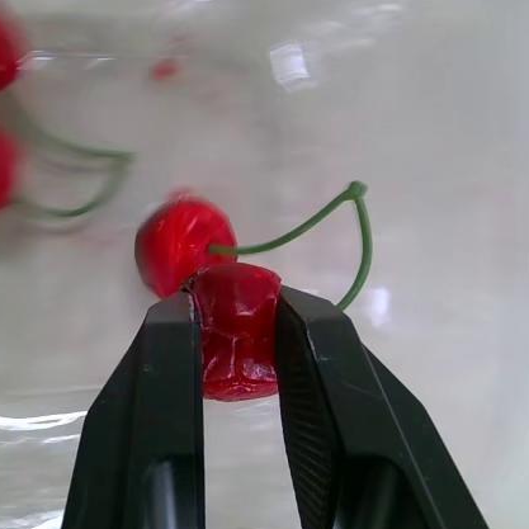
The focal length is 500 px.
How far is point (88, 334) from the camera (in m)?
0.155
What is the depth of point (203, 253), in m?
0.120
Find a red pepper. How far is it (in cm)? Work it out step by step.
Pixel: (235, 294)
Edges: (232, 264), (232, 400)
Apparent span = 400 - 264 = 136 px
Physical span ~ 2.7 cm
Depth = focal length * physical span / apparent span = 500 * 2.7 / 136 = 9.9 cm
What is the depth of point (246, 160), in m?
0.162
